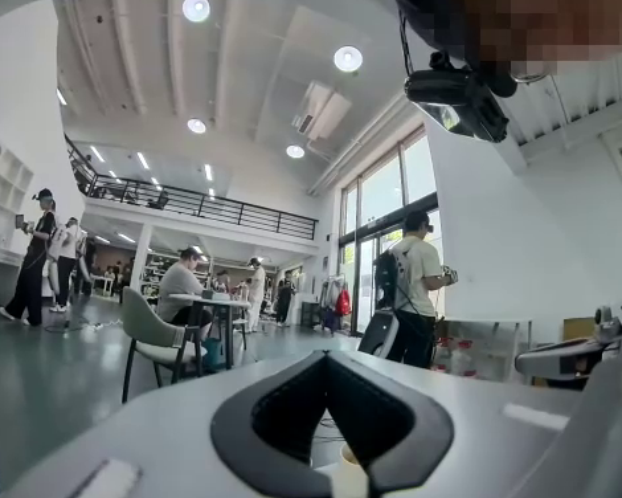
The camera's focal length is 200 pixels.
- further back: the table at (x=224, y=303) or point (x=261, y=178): Point (x=261, y=178)
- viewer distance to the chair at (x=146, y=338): 0.86 m
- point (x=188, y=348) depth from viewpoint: 1.10 m
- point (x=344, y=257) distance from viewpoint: 5.87 m
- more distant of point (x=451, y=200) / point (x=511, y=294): Point (x=451, y=200)
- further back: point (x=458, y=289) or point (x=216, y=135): Point (x=216, y=135)
